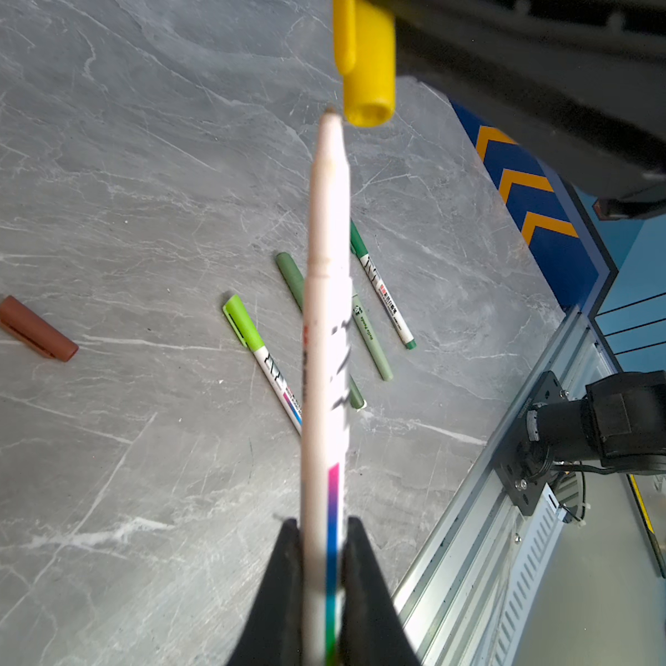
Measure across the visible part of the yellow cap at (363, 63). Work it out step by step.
Actual size ≈ 1.2 cm
Opposite edges: (336, 63), (394, 63)
Size in the image = 394 - 336 = 58 px
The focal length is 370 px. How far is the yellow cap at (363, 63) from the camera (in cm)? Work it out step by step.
Distance = focal length * actual size / size in the image = 370 * 1.2 / 58 = 7.7 cm
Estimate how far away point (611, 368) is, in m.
0.656
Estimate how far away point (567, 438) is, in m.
0.408
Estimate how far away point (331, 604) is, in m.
0.077
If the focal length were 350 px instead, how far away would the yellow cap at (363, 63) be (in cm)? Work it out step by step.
Distance = focal length * actual size / size in the image = 350 * 1.2 / 58 = 7.2 cm
